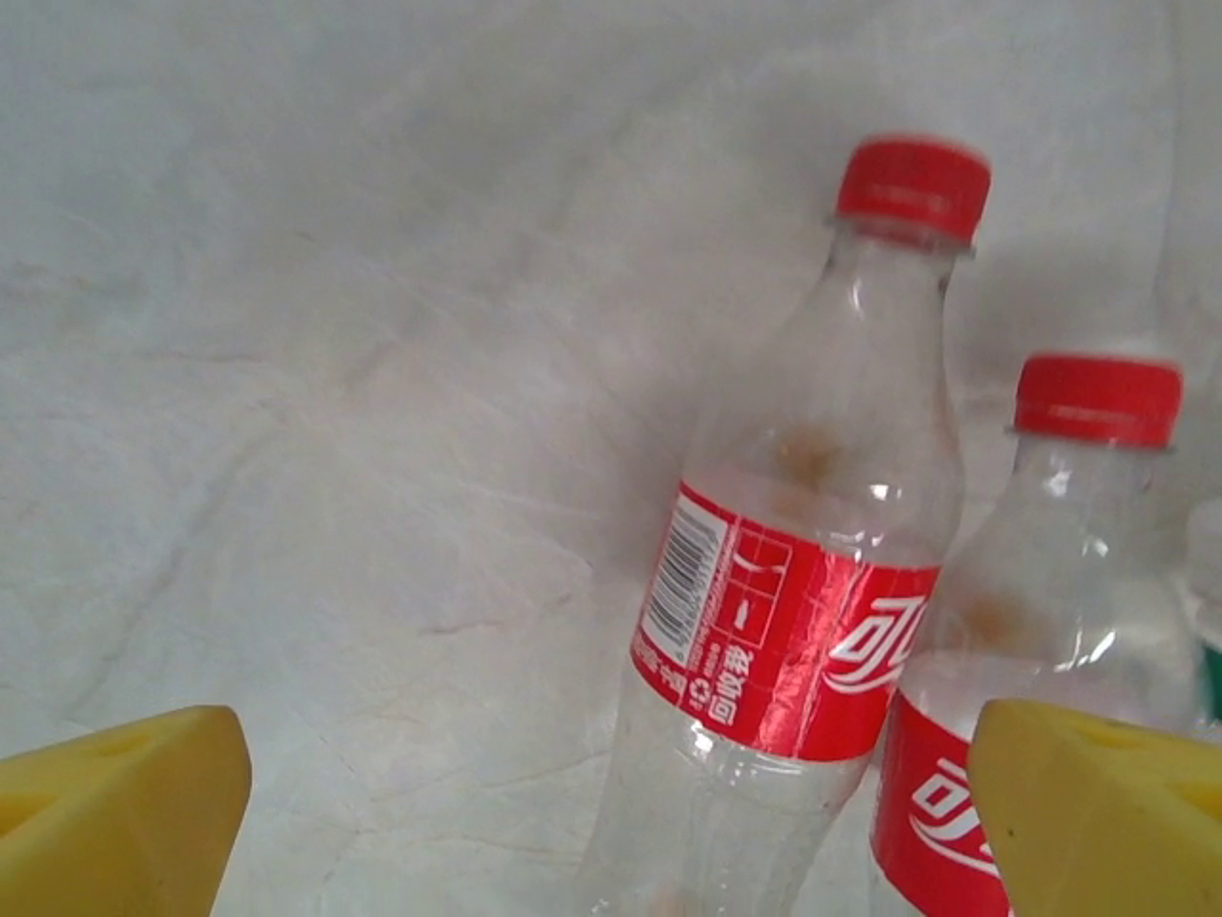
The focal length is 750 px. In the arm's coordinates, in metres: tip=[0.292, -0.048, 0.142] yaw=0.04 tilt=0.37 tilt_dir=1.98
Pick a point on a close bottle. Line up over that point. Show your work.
Close bottle: at (821, 495)
Where the gripper would land: (651, 577)
Error right in the image ≈ 0.036 m
Error up in the image ≈ 0.021 m
Image right, in the arm's axes = (cos(yaw), sin(yaw)) = (cos(0.04), sin(0.04)) = (0.999, 0.040)
Image up, in the arm's axes = (-sin(yaw), cos(yaw)) = (-0.040, 0.999)
Move = error right × image right + error up × image up = 0.036 × (0.999, 0.040) + 0.021 × (-0.040, 0.999) = (0.035, 0.022) m
Target = tip + move = (0.292, -0.048) + (0.035, 0.022) = (0.327, -0.026) m
Distance to move = √(0.035² + 0.022²) = 0.041 m
Lined up already (within 0.02 m)? 0.041 ≥ 0.02, so no
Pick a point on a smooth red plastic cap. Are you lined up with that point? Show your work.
Smooth red plastic cap: at (1075, 396)
Where the gripper would land: (651, 577)
Error right in the image ≈ 0.088 m
Error up in the image ≈ 0.041 m
Image right, in the arm's axes = (cos(yaw), sin(yaw)) = (cos(0.04), sin(0.04)) = (0.999, 0.040)
Image up, in the arm's axes = (-sin(yaw), cos(yaw)) = (-0.040, 0.999)
Move = error right × image right + error up × image up = 0.088 × (0.999, 0.040) + 0.041 × (-0.040, 0.999) = (0.086, 0.044) m
Target = tip + move = (0.292, -0.048) + (0.086, 0.044) = (0.378, -0.004) m
Distance to move = √(0.086² + 0.044²) = 0.097 m
Lined up (within 0.02 m)? 0.097 ≥ 0.02, so no
